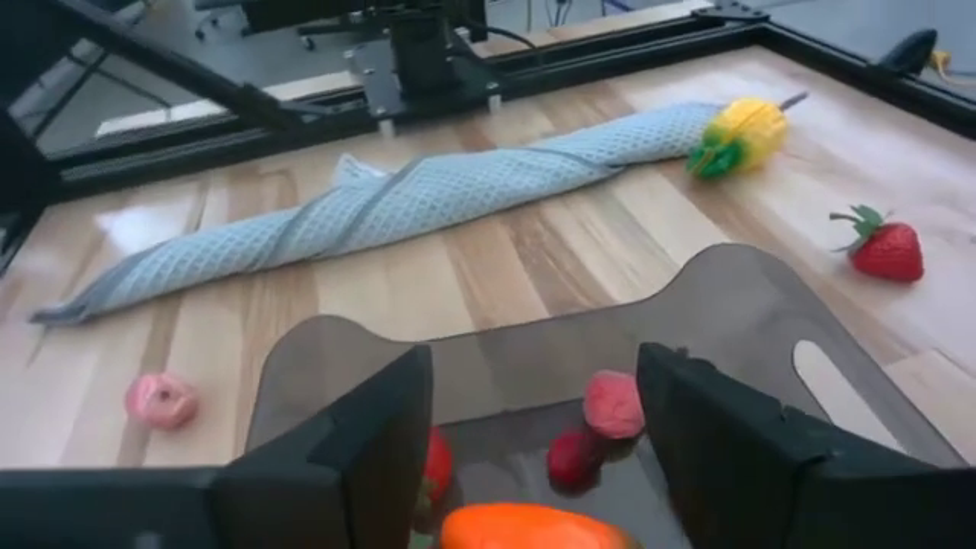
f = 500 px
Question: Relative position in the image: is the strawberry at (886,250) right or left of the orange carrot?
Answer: Right.

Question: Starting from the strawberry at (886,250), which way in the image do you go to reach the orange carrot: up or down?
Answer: Down.

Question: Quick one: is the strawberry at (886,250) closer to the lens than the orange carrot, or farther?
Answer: Farther.

